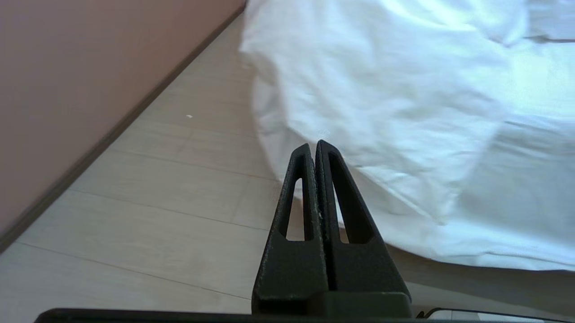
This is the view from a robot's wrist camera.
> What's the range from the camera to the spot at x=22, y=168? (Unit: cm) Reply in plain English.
Somewhere near 80.7 centimeters.
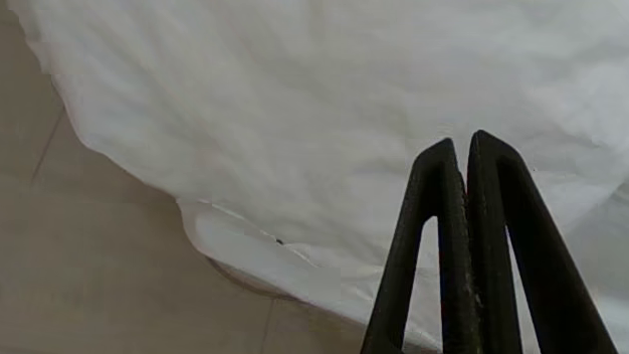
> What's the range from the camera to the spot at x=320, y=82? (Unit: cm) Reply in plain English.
Somewhere near 26.1 centimeters.
